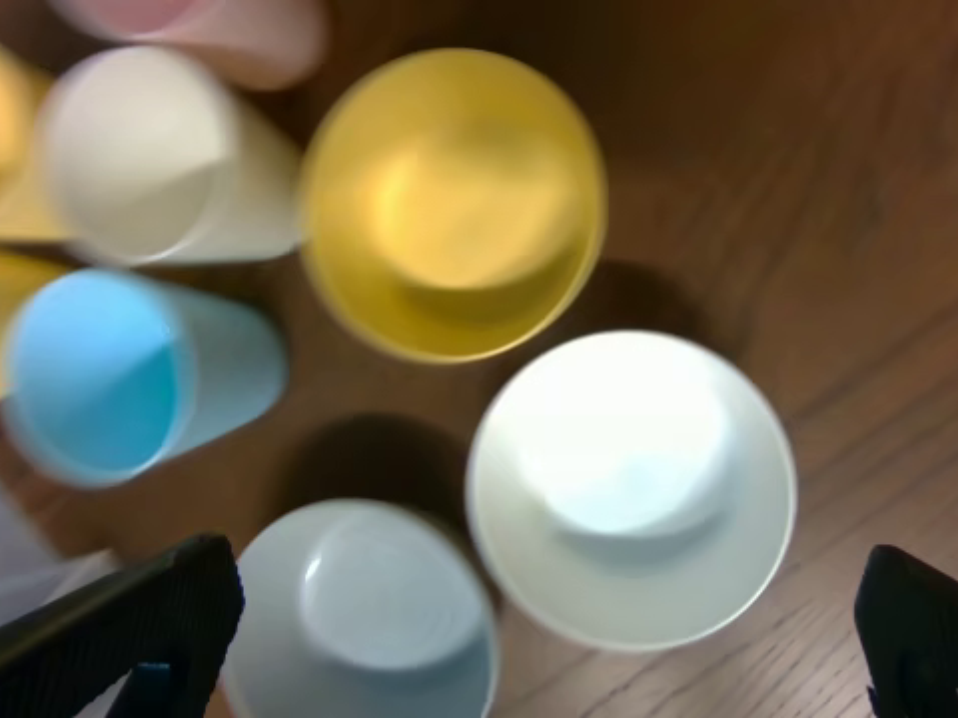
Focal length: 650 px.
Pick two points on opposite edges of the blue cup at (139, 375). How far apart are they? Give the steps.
True span: about 7.2 cm
Edges: (90, 269), (176, 453)
Apparent span = sqrt((176 - 90)^2 + (453 - 269)^2) = 203 px
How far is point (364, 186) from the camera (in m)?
0.280
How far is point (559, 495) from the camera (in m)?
0.288
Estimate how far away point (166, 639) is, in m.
0.080
